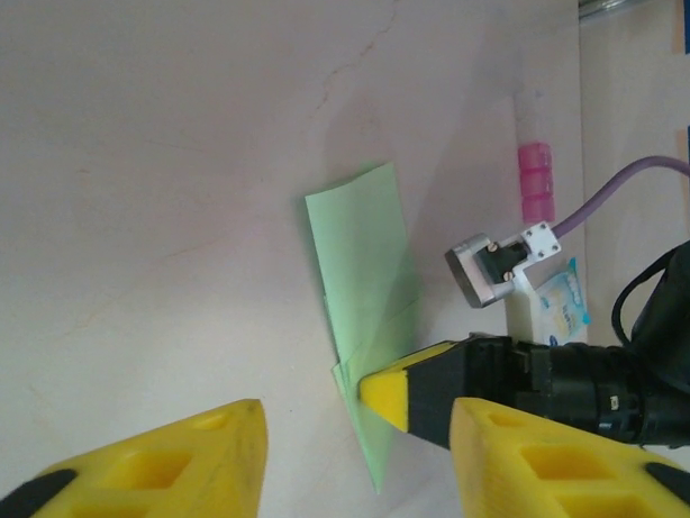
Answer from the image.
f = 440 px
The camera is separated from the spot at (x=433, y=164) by 348 millimeters.
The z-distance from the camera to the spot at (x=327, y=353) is 257 millimeters.
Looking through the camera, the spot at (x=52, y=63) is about 159 millimeters away.
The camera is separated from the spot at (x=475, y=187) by 402 millimeters.
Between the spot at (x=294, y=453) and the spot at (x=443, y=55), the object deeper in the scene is the spot at (x=443, y=55).
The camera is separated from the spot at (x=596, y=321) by 712 millimeters.
